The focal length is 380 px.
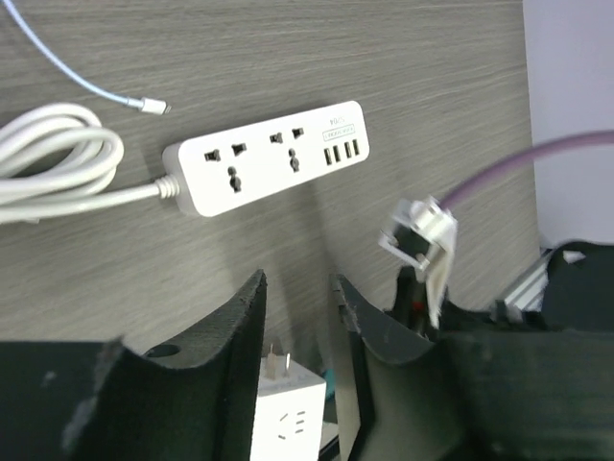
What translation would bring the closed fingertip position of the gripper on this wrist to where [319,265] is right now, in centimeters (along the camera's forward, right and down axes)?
(18.4, 1.4, 1.1)

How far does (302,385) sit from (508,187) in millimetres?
431

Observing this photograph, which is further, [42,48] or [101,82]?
[101,82]

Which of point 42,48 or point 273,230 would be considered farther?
point 273,230

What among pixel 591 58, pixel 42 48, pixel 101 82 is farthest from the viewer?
pixel 591 58

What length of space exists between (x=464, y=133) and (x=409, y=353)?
44.2 centimetres

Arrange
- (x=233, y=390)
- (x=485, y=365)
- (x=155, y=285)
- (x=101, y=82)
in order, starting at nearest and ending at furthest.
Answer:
(x=485, y=365) → (x=233, y=390) → (x=101, y=82) → (x=155, y=285)

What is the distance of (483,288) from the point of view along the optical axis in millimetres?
510

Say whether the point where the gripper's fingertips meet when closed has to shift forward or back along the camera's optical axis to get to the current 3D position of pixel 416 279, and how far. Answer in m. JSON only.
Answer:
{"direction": "forward", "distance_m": 0.109}

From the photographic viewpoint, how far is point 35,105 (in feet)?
0.666

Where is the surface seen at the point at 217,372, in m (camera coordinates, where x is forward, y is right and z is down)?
(0.062, -0.015, 0.023)

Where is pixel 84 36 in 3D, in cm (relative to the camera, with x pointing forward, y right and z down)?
(21.4, -12.8, -11.3)

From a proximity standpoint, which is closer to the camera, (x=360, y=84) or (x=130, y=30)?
(x=130, y=30)

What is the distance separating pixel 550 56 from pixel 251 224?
0.544m

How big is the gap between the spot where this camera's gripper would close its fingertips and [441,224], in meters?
0.117

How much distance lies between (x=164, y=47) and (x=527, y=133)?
0.522 m

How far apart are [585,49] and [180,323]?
2.071 feet

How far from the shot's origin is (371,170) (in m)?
0.363

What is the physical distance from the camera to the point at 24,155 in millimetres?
189

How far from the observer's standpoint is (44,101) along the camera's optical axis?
0.205 meters

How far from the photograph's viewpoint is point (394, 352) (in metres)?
0.072

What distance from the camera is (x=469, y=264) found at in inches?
19.08

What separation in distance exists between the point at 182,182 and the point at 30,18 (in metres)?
0.114

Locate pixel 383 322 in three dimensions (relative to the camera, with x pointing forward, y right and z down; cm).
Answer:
(9.4, 1.9, 2.2)

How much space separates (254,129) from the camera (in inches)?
9.89

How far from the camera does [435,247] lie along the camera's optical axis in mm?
227

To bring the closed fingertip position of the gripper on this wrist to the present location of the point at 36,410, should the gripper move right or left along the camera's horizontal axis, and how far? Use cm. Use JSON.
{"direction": "left", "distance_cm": 1.9}
